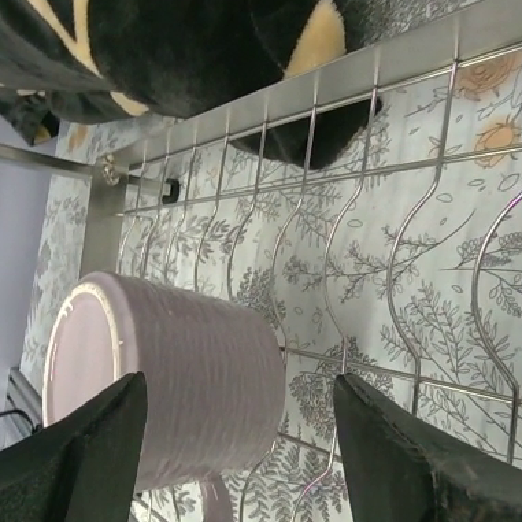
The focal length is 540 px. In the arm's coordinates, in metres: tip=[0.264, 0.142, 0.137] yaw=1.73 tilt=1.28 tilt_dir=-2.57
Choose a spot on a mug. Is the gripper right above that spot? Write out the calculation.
Mug: pixel (208, 359)
Spot straight below the gripper: (492, 395)
Offset right in the image: about -0.072 m
Offset up in the image: about 0.016 m
Image right, in the arm's axes = (cos(yaw), sin(yaw)) = (cos(1.73), sin(1.73)) = (-0.159, 0.987)
Image up, in the arm's axes = (-sin(yaw), cos(yaw)) = (-0.987, -0.159)
Move = offset right * image right + offset up * image up = -0.072 * (-0.159, 0.987) + 0.016 * (-0.987, -0.159) = (-0.004, -0.074) m
Target = tip + move = (0.264, 0.142) + (-0.004, -0.074) = (0.260, 0.068) m
Length of the move = sqrt((-0.004)^2 + (-0.074)^2) = 0.074 m
Lined up (within 0.02 m)? 0.074 >= 0.02, so no
